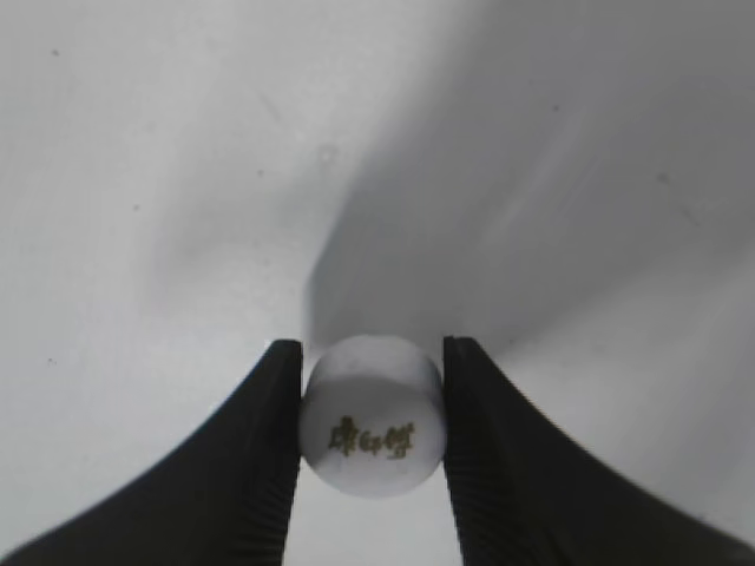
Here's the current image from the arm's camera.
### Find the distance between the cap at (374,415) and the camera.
10.4 centimeters.

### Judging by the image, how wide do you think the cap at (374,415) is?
2.6 centimeters.

